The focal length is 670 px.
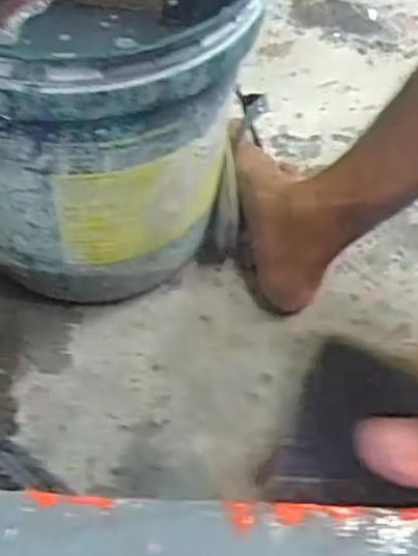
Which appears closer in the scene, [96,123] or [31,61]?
[31,61]

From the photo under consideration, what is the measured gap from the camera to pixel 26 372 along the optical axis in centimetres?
64.9

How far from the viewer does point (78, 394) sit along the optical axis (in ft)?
2.11

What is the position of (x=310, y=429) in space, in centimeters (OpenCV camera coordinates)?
(9.3, 14.0, 62.9)

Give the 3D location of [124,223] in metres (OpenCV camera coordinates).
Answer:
(-0.074, -0.049, 0.590)

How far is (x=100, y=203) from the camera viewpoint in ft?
1.83

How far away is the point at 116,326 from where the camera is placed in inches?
27.24

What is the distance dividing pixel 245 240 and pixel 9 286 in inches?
10.66

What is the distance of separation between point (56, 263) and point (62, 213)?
8.6cm

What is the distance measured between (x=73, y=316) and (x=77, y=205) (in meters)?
0.18

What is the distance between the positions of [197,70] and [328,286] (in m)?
0.32

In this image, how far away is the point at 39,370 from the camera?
653 millimetres

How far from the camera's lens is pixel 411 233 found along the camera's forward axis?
2.580 feet

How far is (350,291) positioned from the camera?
727 mm

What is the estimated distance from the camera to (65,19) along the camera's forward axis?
0.58 m

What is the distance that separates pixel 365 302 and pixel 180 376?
21.3 centimetres

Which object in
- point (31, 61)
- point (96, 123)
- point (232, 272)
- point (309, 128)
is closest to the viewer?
point (31, 61)

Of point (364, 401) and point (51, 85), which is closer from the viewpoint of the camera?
point (51, 85)

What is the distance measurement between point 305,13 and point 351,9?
7.2cm

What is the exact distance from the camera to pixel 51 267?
642mm

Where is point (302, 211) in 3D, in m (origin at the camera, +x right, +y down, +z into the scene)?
(0.088, -0.063, 0.645)

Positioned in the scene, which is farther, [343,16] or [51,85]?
[343,16]

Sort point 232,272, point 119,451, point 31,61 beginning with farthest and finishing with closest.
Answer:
point 232,272, point 119,451, point 31,61
